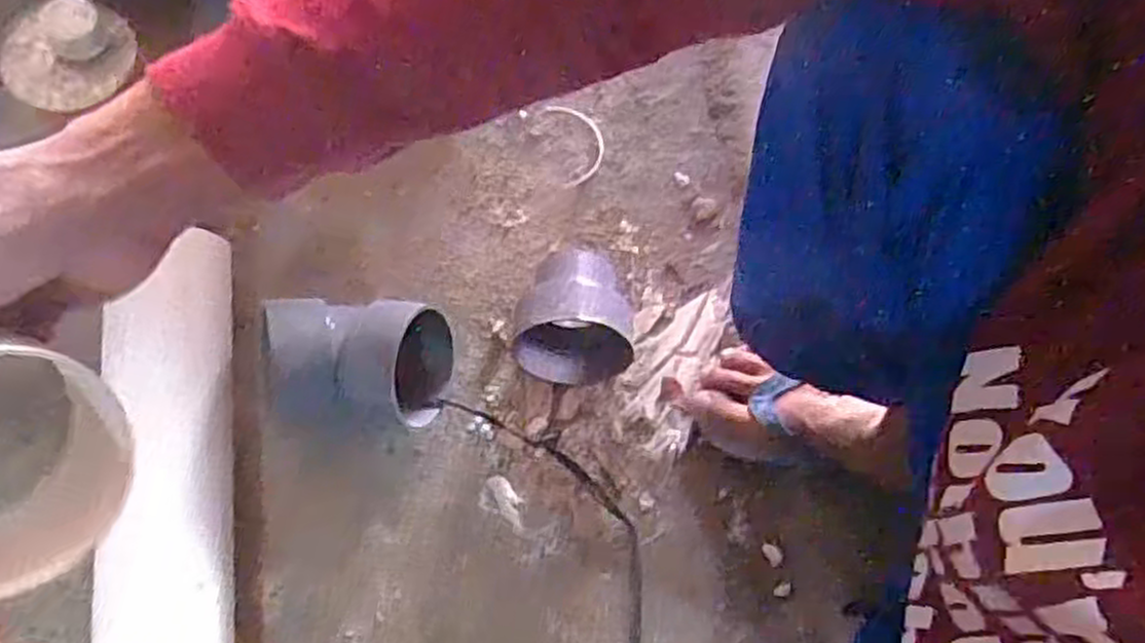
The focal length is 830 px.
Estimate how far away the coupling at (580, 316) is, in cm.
65.9
